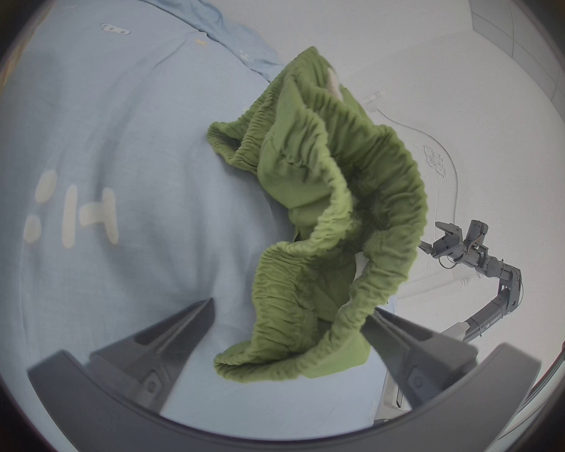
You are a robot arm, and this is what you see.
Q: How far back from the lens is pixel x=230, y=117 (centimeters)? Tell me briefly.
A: Looks like 16.0 cm.
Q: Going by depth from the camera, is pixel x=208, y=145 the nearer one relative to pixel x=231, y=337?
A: no
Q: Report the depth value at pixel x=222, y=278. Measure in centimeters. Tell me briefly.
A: 9.1 cm from the camera.
